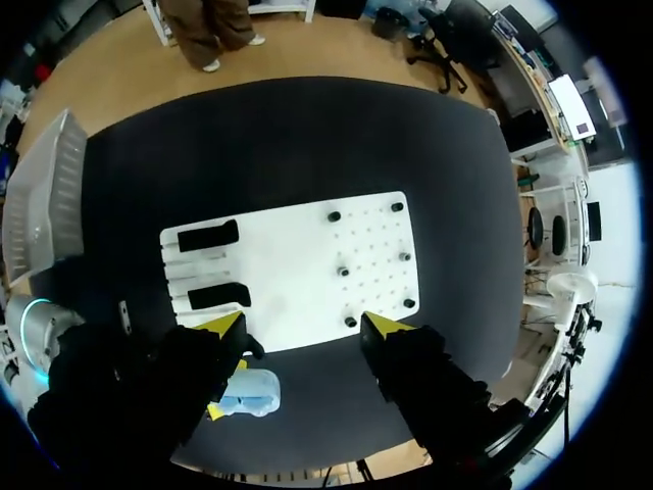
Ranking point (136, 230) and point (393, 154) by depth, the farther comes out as point (393, 154).
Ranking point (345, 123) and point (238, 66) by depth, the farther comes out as point (238, 66).
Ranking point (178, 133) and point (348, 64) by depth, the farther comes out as point (348, 64).
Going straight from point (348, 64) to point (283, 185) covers 55.4 inches.
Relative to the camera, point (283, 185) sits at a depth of 9.2 inches.
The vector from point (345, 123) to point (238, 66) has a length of 50.7 inches.
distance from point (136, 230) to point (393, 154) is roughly 13.6 inches
